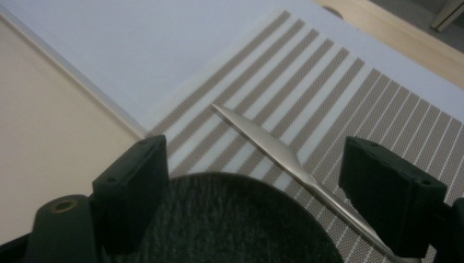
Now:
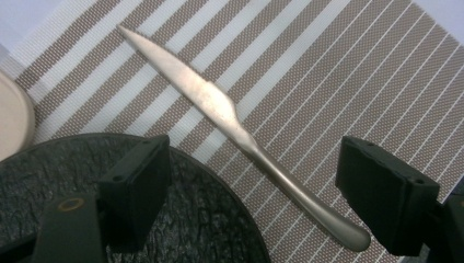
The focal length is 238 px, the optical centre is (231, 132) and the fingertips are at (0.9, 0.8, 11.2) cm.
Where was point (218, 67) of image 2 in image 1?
[280, 129]
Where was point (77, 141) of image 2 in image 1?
[193, 178]
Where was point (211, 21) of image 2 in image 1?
[271, 101]
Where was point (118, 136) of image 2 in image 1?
[220, 174]
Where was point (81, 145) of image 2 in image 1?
[195, 181]
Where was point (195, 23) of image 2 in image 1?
[261, 102]
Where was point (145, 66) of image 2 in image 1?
[229, 129]
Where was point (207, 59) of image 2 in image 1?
[272, 124]
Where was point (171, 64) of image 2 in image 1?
[248, 126]
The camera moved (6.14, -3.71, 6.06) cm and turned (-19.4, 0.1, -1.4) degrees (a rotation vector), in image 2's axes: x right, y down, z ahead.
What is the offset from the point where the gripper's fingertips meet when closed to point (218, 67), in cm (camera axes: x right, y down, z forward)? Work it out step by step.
Same point in image 1: (280, 129)
Lens distortion: small
Corrected for the turn = (280, 129) rotated by (19.4, -0.1, 1.4) degrees = (284, 46)
Shift in x = 284 − 218 = 66 px
Pixels from centre = 284 − 231 = 53 px
Depth = (focal length × move right − pixels from centre × move ahead) / shift = (238 × 6.14 − 53 × 6.06) / 66 = (1461.32 − 321.18) / 66 = 1140.14 / 66 = 17.3 cm
Right of the camera = (x − centre x) × depth / focal length = (218 − 231) × 17.3 / 238 = -0.9 cm
Down from the camera = (y − centre y) × depth / focal length = (67 − 132) × 17.3 / 238 = -4.7 cm
Offset = (right, down, depth) − fingertips = (-0.9, -4.7, 17.3) − (0.9, 0.8, 11.2) = (-1.8, -5.5, 6.1) cm
Would closing now pinch that exact spot? no
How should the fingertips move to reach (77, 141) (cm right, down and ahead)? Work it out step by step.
Same point in image 1: (193, 178)
Lens distortion: small
Corrected for the turn = (193, 178) rotated by (19.4, -0.1, 1.4) degrees = (193, 96)
Shift in x = 193 − 77 = 116 px
Pixels from centre = 193 − 231 = -38 px
Depth = (focal length × move right − pixels from centre × move ahead) / shift = (238 × 6.14 − (-38) × 6.06) / 116 = (1461.32 − (-230.28)) / 116 = 1691.6 / 116 = 14.6 cm
Right of the camera = (x − centre x) × depth / focal length = (77 − 231) × 14.6 / 238 = -9.4 cm
Down from the camera = (y − centre y) × depth / focal length = (141 − 132) × 14.6 / 238 = 0.6 cm
Offset = (right, down, depth) − fingertips = (-9.4, 0.6, 14.6) − (0.9, 0.8, 11.2) = (-10.3, -0.2, 3.4) cm
Would closing now pinch that exact spot? no
